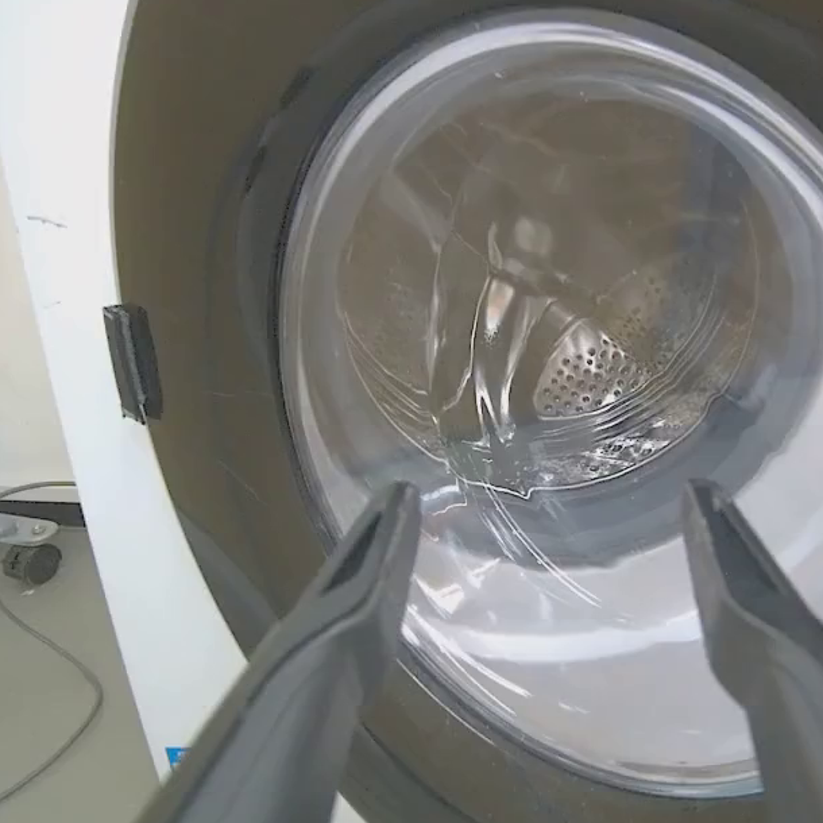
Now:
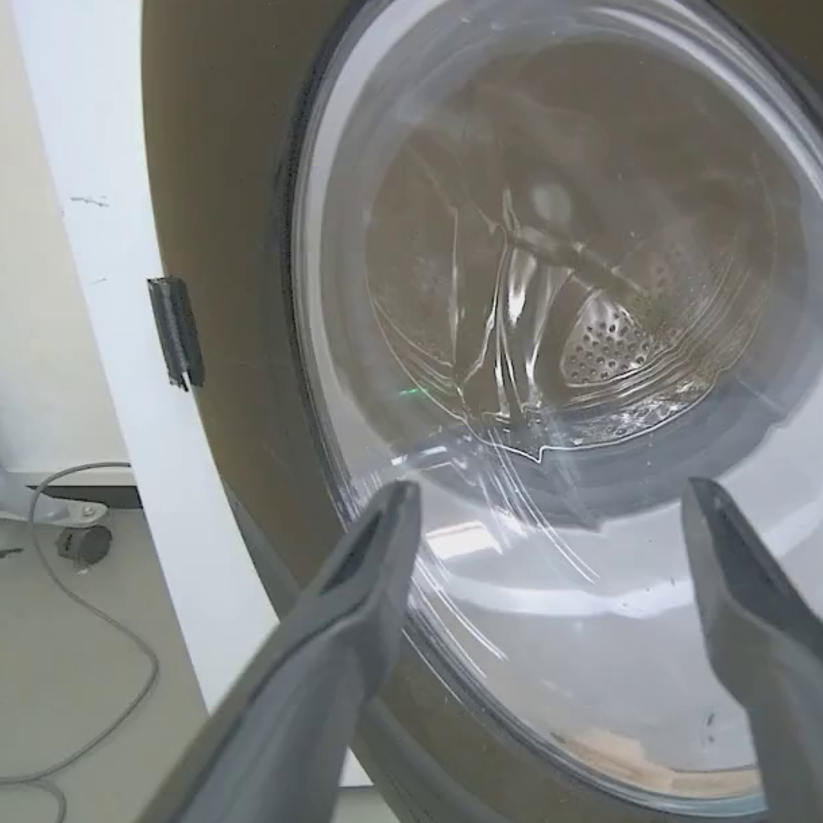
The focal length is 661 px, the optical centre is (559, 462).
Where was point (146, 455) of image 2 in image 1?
[92, 483]
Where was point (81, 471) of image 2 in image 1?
[31, 489]
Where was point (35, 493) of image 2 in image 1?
out of view
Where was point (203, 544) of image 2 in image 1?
[152, 579]
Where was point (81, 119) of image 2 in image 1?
[42, 135]
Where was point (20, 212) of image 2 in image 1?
out of view
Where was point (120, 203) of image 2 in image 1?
[79, 223]
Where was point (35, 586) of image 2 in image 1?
out of view
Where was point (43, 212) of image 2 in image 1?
[7, 219]
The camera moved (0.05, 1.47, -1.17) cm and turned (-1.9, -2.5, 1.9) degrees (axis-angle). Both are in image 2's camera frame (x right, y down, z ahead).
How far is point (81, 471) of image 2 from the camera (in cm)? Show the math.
In image 1: (31, 489)
Lens distortion: too large to triangulate
Estimated depth ≈ 99.6 cm
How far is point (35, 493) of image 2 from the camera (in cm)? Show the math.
In image 1: out of view, so can't triangulate
Estimated depth ≈ 96.8 cm
